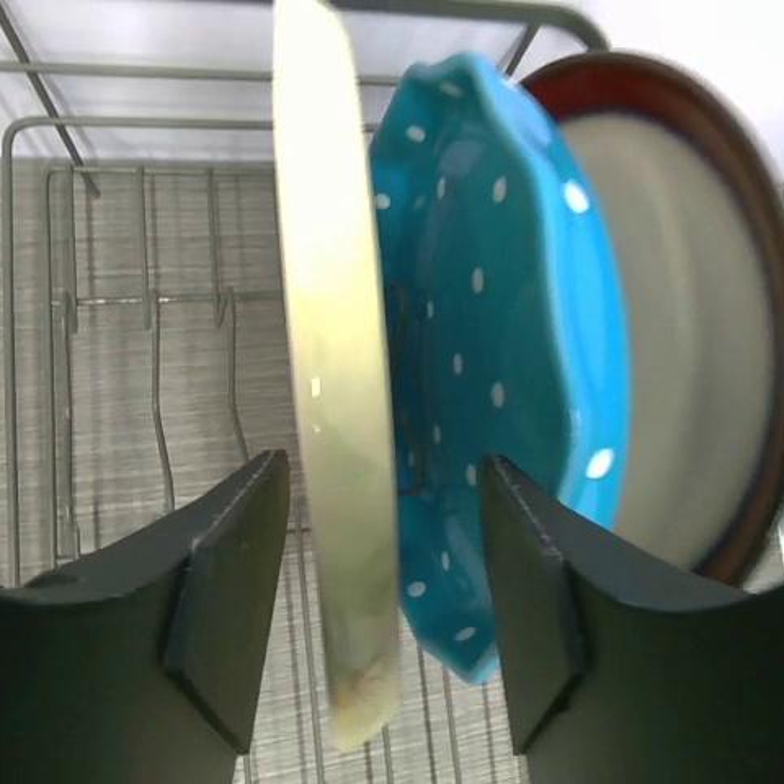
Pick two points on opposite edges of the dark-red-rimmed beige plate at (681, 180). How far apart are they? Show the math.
Actual span ≈ 14.4 cm
Edge pixels: (637, 56), (744, 575)
Apparent span = sqrt((744 - 637)^2 + (575 - 56)^2) = 530 px
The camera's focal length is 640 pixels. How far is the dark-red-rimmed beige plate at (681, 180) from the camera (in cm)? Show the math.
Distance from the camera = focal length * actual span / apparent span = 640 * 14.4 / 530 = 17.4 cm
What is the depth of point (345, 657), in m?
0.129
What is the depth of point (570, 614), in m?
0.070
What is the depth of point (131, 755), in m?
0.068
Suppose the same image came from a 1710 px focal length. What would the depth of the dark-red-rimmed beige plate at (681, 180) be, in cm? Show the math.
Distance from the camera = focal length * actual span / apparent span = 1710 * 14.4 / 530 = 46.5 cm
